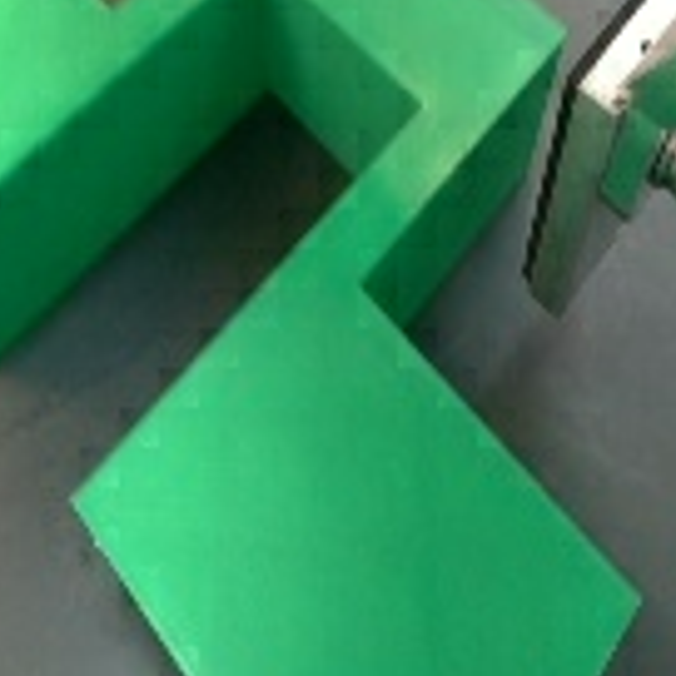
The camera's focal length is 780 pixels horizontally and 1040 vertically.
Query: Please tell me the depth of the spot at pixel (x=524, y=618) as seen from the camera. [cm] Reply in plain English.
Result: The distance between the lens and the spot at pixel (x=524, y=618) is 9.9 centimetres.
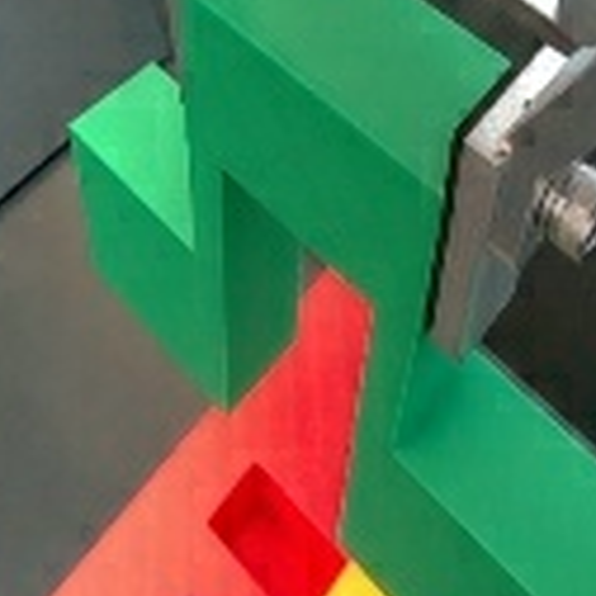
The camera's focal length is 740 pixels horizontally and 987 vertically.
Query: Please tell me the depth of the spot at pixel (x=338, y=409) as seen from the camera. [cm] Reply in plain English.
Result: The distance between the lens and the spot at pixel (x=338, y=409) is 37.7 centimetres.
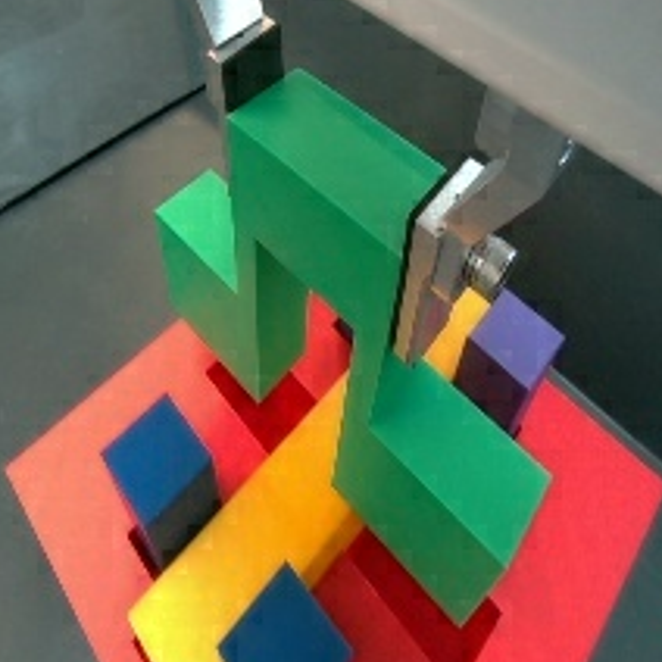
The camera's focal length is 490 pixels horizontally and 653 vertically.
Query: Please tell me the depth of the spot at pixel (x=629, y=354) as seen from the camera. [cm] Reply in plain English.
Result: The distance between the lens and the spot at pixel (x=629, y=354) is 30.9 centimetres.
